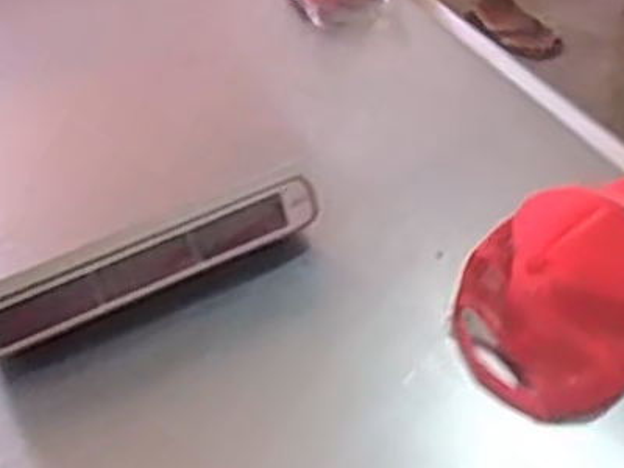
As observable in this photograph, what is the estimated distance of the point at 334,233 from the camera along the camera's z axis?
1.126 meters

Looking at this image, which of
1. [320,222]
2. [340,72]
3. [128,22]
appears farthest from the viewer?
[128,22]

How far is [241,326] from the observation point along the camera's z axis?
1.064 m

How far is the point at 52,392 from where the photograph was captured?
1033 millimetres

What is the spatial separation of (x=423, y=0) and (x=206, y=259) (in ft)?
1.781

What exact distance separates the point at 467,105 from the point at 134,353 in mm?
546

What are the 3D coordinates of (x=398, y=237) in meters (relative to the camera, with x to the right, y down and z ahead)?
(0.090, 0.003, 1.133)

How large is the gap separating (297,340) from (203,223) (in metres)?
0.150

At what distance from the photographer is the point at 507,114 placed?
1326 millimetres

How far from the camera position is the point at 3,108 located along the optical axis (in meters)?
1.457

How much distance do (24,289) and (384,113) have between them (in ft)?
1.862

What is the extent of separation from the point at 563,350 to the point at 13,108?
2.768 feet

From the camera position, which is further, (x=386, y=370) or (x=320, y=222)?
(x=320, y=222)

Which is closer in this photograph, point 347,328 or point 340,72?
point 347,328

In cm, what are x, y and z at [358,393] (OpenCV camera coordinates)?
(4.2, 14.8, 101.7)

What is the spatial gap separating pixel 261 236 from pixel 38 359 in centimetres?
25.3

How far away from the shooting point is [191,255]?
1.079 m

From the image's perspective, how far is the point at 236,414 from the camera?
3.349 feet

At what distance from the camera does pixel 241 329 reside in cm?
106.3

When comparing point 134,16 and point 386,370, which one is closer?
point 386,370

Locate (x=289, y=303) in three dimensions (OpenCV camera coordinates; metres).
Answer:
(-0.024, 0.068, 1.073)

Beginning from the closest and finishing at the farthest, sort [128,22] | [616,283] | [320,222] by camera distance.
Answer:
[616,283] < [320,222] < [128,22]

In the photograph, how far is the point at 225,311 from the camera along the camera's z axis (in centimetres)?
107.3
